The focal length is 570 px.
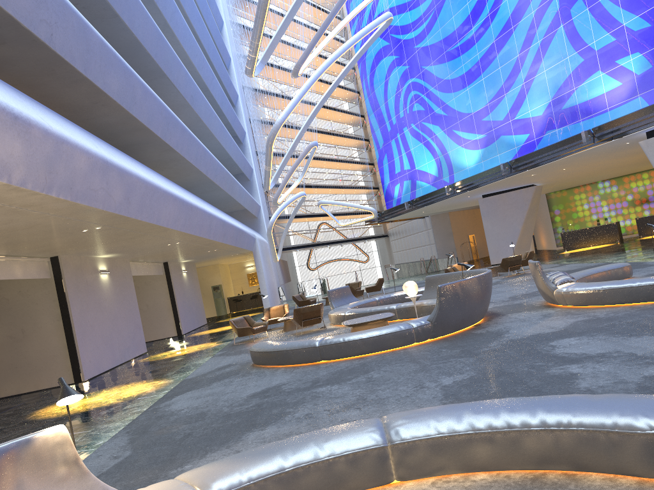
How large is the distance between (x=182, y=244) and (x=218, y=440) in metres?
13.6

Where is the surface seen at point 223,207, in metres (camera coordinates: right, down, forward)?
(-6.49, -3.57, 35.64)

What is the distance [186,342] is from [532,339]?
1515 cm

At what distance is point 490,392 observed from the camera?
6.23 meters

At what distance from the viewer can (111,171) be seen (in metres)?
9.79

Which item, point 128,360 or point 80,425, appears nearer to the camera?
point 80,425

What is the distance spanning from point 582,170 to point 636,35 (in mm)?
9829

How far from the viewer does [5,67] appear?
11.0 meters

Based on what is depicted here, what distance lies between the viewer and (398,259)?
57731 mm

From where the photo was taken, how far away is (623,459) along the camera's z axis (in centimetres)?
351

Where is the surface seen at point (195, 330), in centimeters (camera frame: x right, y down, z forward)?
(-630, 320, 2719)

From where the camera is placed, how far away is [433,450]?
4092 mm

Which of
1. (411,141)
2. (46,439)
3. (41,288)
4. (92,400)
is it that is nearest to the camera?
(46,439)

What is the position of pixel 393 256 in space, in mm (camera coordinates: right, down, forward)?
(6984, -863, 59806)

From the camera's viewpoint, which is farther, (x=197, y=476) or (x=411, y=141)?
(x=411, y=141)

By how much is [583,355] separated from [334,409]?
316 centimetres

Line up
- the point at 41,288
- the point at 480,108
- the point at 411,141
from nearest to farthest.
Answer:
the point at 41,288
the point at 480,108
the point at 411,141

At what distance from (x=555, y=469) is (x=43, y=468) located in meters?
3.41

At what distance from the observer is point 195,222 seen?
16746 millimetres

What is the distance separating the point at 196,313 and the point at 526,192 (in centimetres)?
1922

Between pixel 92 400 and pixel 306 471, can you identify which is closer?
pixel 306 471

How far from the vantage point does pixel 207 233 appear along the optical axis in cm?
1878

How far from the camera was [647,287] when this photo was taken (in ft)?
31.8
